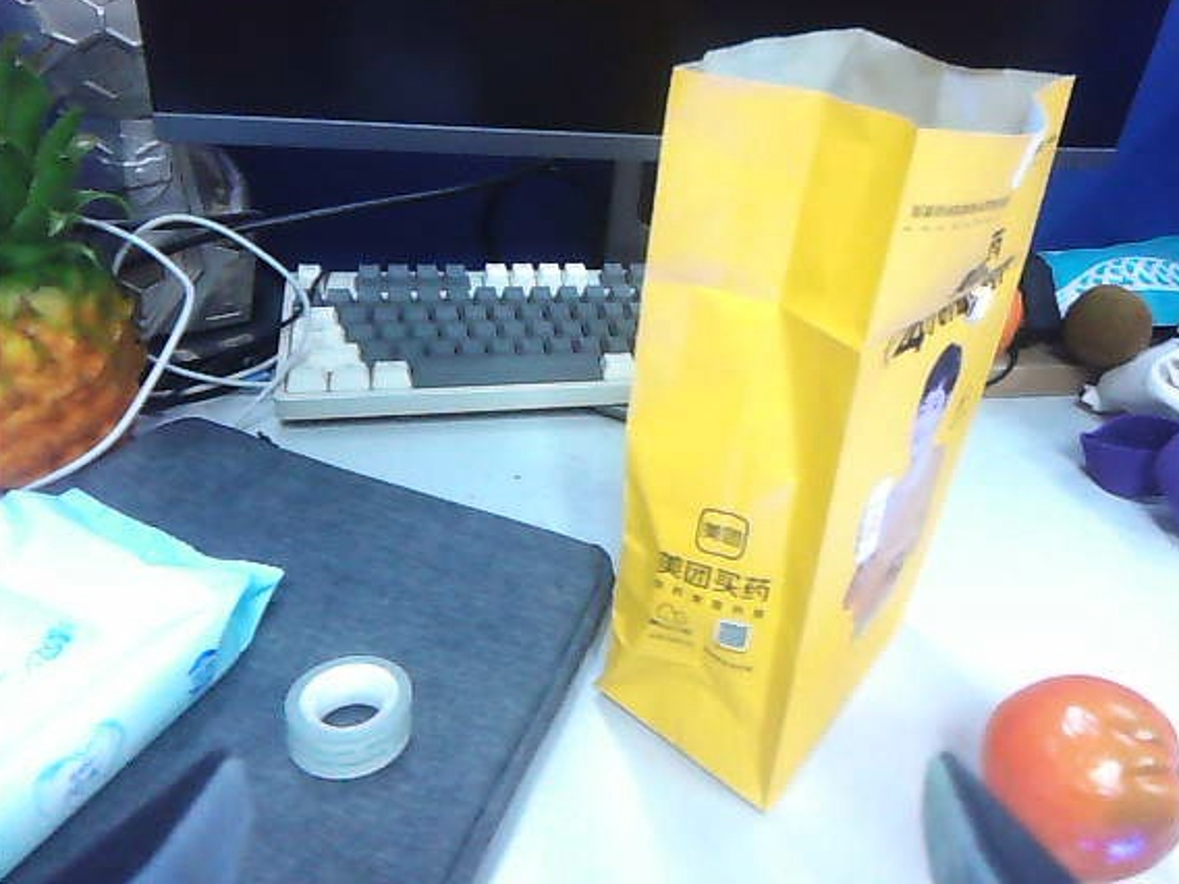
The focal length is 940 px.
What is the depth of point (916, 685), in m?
0.464
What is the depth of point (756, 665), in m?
0.366
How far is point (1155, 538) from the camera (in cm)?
59.0
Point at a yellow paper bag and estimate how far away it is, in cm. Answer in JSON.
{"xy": [854, 179], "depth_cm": 28.1}
